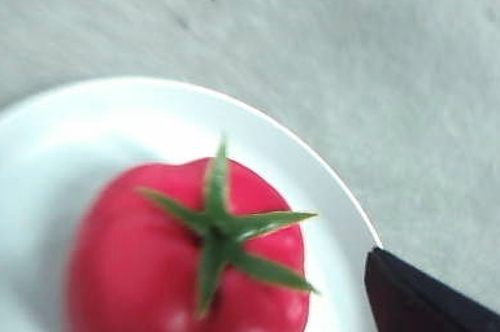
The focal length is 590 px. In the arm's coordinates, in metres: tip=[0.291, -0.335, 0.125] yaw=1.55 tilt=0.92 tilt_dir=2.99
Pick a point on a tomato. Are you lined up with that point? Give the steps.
Tomato: at (188, 288)
Going straight down, the gripper lands at: (140, 320)
Gap right in the image ≈ 0.014 m
Gap up in the image ≈ 0.008 m
Image right, in the arm's axes = (cos(yaw), sin(yaw)) = (cos(1.55), sin(1.55)) = (0.021, 1.000)
Image up, in the arm's axes = (-sin(yaw), cos(yaw)) = (-1.000, 0.021)
Move = gap right · image right + gap up · image up = 0.014 · (0.021, 1.000) + 0.008 · (-1.000, 0.021) = (-0.008, 0.014) m
New position = tip + move = (0.291, -0.335) + (-0.008, 0.014) = (0.283, -0.321) m
Length of the move = √((-0.008)² + 0.014²) = 0.016 m
Lined up (within 0.02 m)? 0.016 < 0.02, so yes
